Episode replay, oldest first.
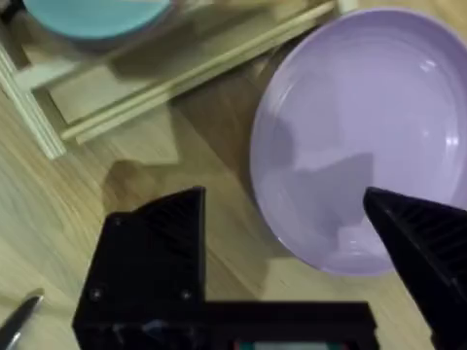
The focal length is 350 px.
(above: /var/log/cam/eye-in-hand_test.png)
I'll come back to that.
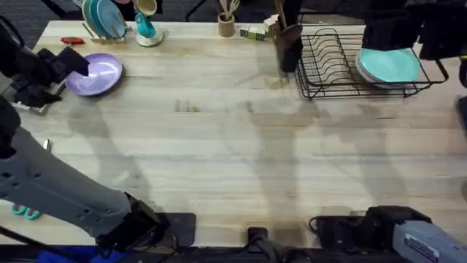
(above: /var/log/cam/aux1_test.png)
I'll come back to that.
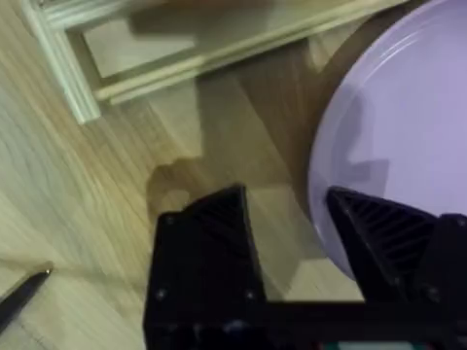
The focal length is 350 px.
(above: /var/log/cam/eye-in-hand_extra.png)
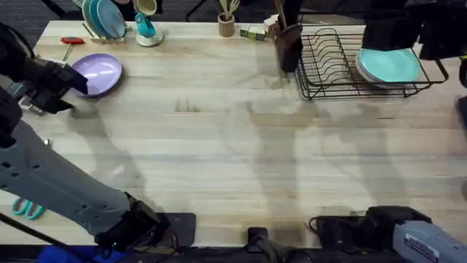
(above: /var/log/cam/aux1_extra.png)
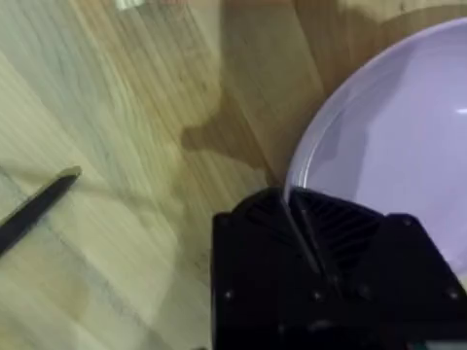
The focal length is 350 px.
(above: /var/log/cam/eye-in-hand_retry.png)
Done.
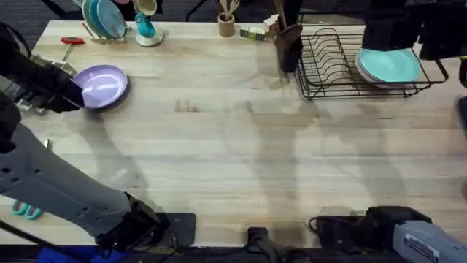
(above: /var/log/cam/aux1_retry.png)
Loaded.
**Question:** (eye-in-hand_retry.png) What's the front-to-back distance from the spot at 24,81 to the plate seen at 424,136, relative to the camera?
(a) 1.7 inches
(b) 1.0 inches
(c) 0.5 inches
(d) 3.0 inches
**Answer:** a

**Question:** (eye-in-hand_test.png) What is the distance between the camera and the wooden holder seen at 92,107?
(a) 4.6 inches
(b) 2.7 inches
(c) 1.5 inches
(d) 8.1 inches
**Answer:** d

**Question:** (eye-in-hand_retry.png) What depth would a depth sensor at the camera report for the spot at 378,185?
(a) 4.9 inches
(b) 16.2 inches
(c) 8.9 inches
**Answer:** c

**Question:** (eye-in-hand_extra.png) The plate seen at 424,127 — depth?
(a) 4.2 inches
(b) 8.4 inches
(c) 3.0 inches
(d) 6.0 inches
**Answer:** b

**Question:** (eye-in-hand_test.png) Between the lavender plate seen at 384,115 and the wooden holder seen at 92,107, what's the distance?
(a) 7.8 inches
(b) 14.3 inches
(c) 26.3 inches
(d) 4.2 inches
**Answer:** a

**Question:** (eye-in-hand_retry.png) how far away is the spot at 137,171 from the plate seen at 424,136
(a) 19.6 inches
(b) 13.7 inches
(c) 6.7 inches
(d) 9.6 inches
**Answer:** c

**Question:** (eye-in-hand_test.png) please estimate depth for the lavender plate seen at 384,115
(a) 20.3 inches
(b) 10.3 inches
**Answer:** b

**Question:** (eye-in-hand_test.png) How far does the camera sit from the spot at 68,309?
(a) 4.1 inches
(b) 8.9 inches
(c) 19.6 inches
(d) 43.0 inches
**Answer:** b

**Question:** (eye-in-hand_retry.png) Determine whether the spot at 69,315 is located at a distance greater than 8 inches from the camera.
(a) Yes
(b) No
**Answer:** a

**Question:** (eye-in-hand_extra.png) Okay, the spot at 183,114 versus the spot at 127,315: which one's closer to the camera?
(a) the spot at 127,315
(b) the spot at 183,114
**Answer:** b

